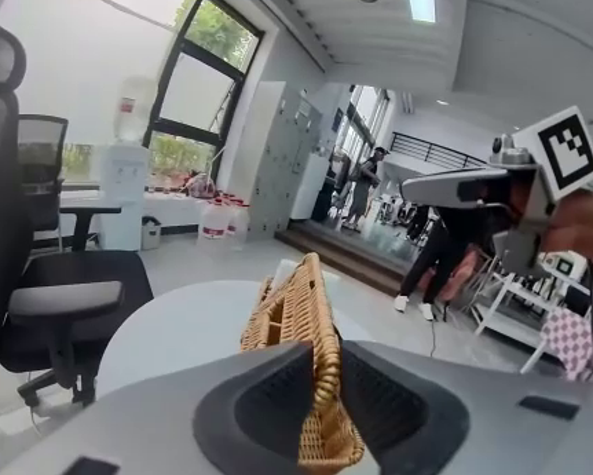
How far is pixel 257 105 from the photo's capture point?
84.84 inches

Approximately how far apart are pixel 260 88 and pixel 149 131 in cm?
128.8

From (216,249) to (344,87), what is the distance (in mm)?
3829

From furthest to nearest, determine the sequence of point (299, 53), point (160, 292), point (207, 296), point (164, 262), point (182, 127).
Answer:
point (299, 53)
point (182, 127)
point (164, 262)
point (160, 292)
point (207, 296)

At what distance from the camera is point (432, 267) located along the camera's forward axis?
202.6 cm

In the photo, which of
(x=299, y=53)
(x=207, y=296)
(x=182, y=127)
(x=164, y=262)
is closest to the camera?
(x=207, y=296)

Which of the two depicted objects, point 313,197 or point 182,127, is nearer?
point 182,127

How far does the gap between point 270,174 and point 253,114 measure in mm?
718

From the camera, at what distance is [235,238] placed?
7.368 ft

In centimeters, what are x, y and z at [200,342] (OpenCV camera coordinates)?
(-16.8, 17.8, 32.5)

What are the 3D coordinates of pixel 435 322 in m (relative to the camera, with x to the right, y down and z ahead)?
(1.459, 0.925, 1.828)

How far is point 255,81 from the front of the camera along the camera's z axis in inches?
85.18

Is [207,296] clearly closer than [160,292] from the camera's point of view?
Yes

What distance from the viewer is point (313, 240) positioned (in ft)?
9.909

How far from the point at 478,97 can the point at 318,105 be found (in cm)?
244.7

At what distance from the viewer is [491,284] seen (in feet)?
7.121

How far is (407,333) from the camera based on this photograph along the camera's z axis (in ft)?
5.201

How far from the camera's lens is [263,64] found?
208.1cm

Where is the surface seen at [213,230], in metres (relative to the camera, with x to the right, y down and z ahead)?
(-0.790, -0.065, 1.951)

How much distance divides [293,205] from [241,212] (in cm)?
103.3

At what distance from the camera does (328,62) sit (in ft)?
8.926

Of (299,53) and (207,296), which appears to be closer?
(207,296)

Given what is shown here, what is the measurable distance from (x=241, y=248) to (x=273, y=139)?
126.3 centimetres
